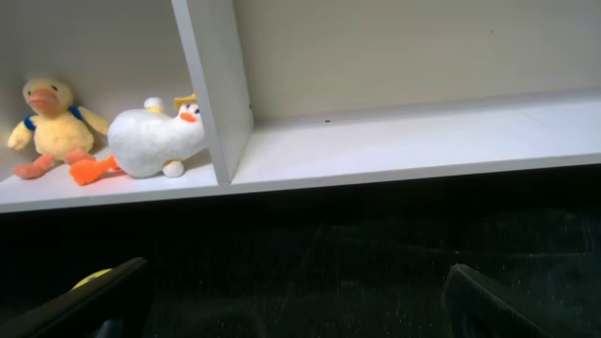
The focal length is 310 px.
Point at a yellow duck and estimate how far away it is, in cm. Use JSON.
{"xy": [59, 131], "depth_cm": 39.8}
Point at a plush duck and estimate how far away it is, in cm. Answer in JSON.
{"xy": [155, 140], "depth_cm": 31.9}
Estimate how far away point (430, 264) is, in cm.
30.7
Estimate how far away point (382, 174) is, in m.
0.303
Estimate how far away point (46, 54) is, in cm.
41.4
